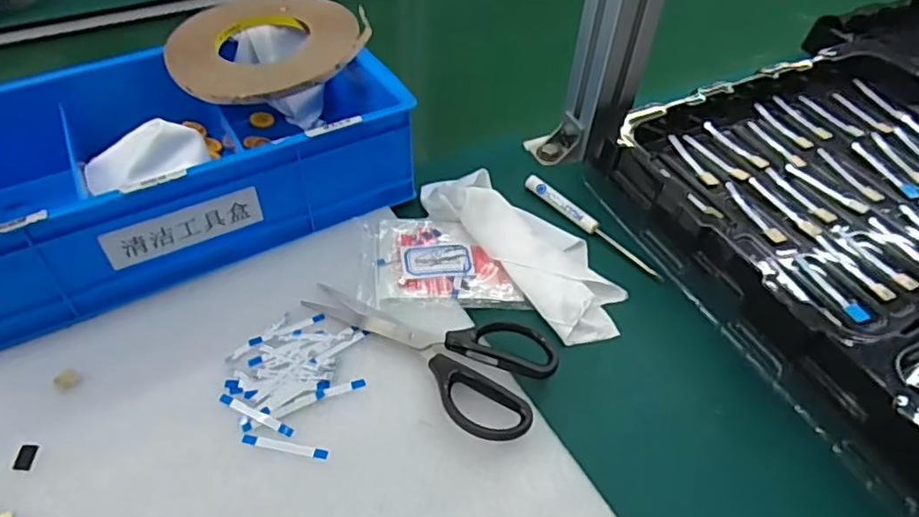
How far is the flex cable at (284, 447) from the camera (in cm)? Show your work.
Edge pixels: (241, 437), (328, 456)
True size across the line of sight: about 5.0 cm
Size in pixels = sqrt((328 - 241)^2 + (456 - 437)^2) = 89 px
Focal length: about 610 px
Depth = focal length * true size / size in pixels = 610 * 5.0 / 89 = 34.3 cm
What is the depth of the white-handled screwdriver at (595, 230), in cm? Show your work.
Edge pixels: (526, 179), (661, 279)
True size across the line of sight: about 12.7 cm
Size in pixels = sqrt((661 - 526)^2 + (279 - 179)^2) = 168 px
Depth = focal length * true size / size in pixels = 610 * 12.7 / 168 = 46.1 cm
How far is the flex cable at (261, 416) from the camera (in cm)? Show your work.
Edge pixels: (220, 396), (292, 436)
True size across the line of sight: about 4.8 cm
Size in pixels = sqrt((292 - 220)^2 + (436 - 396)^2) = 82 px
Depth = focal length * true size / size in pixels = 610 * 4.8 / 82 = 35.7 cm
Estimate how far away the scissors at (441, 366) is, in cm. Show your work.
Edge pixels: (302, 303), (529, 405)
True size across the line of sight: about 15.5 cm
Size in pixels = sqrt((529 - 302)^2 + (405 - 303)^2) = 249 px
Depth = focal length * true size / size in pixels = 610 * 15.5 / 249 = 38.0 cm
